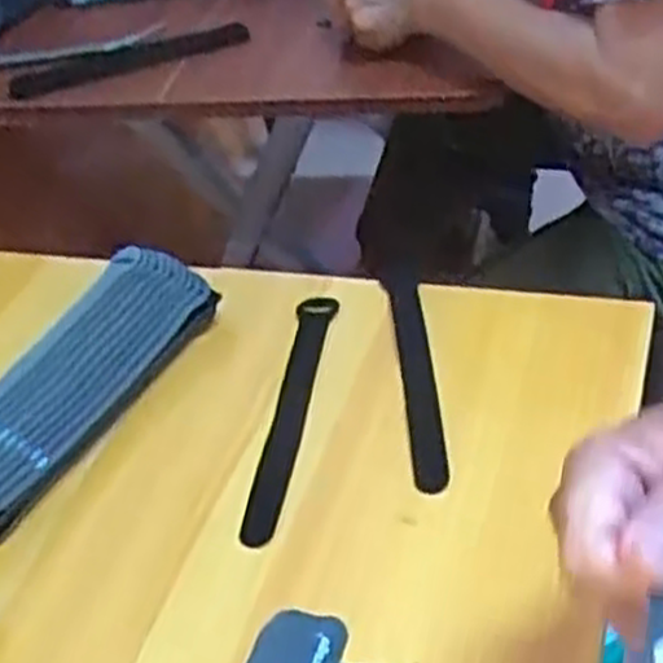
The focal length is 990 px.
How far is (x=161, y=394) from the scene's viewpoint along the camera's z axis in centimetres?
62.1

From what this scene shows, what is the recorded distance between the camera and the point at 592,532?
1.014 feet

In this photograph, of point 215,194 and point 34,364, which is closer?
point 34,364

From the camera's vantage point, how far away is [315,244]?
172.0 cm

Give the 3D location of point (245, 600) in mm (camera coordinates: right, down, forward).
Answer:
(-43, 134, 492)

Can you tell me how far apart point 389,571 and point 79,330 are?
0.831ft

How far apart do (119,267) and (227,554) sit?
227 millimetres

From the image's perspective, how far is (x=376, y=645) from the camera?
44.7cm

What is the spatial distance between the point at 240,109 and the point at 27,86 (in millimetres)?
176

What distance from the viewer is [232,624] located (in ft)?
1.594

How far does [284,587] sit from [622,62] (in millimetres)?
411

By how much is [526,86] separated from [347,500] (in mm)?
369

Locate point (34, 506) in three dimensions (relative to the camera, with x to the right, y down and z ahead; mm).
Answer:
(-161, 97, 563)

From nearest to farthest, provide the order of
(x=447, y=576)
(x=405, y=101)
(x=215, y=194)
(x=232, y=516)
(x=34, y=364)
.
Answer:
(x=447, y=576) < (x=232, y=516) < (x=34, y=364) < (x=405, y=101) < (x=215, y=194)

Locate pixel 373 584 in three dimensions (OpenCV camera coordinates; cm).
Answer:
(2.0, 12.4, 47.8)

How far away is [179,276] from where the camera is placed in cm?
64.1

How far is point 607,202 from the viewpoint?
853 mm

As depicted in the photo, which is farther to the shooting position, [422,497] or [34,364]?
[34,364]

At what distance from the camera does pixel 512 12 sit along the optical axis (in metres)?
0.726

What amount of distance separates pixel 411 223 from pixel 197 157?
40.9 centimetres

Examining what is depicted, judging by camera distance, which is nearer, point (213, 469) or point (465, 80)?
point (213, 469)

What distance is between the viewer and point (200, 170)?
0.985m

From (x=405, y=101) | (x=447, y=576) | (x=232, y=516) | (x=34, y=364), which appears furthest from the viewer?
(x=405, y=101)
